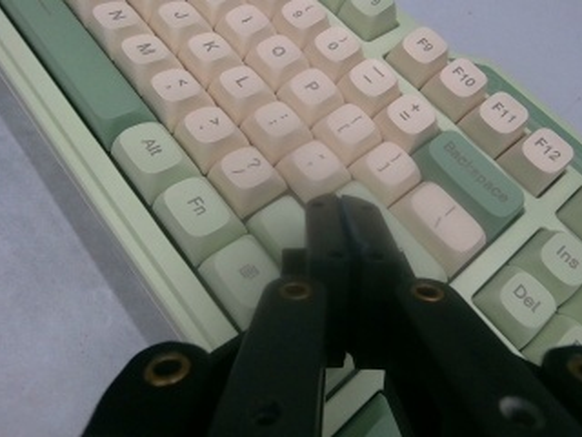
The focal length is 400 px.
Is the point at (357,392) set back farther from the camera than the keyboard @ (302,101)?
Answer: no
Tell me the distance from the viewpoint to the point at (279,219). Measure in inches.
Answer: 4.3
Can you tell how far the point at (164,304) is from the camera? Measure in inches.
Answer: 4.1
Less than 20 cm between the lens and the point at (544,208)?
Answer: yes
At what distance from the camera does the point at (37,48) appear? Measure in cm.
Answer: 13.4
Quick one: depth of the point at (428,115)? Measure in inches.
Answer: 5.1
